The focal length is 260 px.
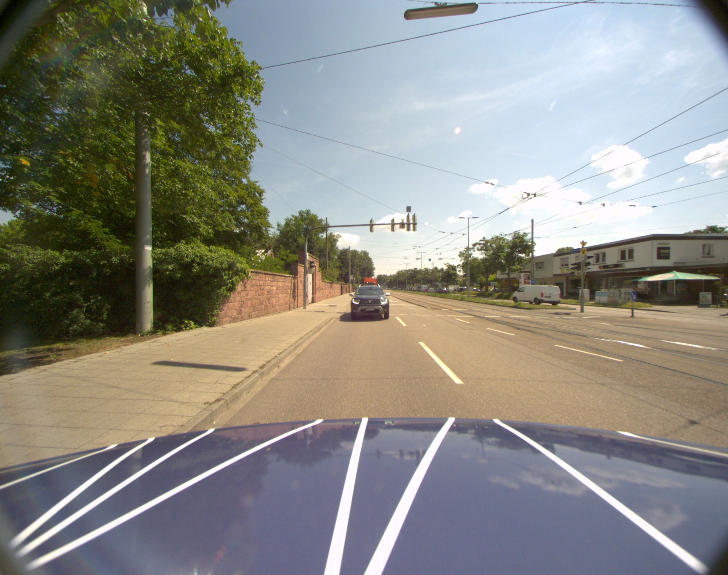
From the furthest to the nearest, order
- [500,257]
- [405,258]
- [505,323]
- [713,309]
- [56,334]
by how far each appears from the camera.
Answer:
1. [500,257]
2. [405,258]
3. [713,309]
4. [505,323]
5. [56,334]

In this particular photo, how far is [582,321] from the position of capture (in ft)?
42.9

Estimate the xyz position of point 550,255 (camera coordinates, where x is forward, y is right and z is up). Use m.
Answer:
(40.63, 29.38, 5.52)

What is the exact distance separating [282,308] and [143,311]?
757cm

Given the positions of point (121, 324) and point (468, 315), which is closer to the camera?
point (121, 324)

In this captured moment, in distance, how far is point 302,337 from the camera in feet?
25.9

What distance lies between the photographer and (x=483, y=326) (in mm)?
11120

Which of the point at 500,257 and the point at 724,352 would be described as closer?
the point at 724,352

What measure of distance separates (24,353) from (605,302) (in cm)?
3590

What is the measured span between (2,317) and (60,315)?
58.9 inches

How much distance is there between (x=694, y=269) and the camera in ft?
82.1

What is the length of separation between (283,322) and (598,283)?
43538 millimetres

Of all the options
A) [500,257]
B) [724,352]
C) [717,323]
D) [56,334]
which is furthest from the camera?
[500,257]

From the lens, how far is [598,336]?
890cm

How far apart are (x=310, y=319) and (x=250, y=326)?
119 inches

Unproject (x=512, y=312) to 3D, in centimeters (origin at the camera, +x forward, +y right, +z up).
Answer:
(1731, 999, -152)

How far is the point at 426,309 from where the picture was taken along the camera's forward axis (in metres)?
19.7

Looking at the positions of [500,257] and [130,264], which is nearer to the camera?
[130,264]

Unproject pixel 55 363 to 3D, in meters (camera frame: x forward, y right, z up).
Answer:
(4.75, -5.75, -1.35)

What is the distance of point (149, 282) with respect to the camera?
7.00 metres

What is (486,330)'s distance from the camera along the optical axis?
10.1m

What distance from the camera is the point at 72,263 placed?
7451 mm

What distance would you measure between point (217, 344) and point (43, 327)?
3.81m
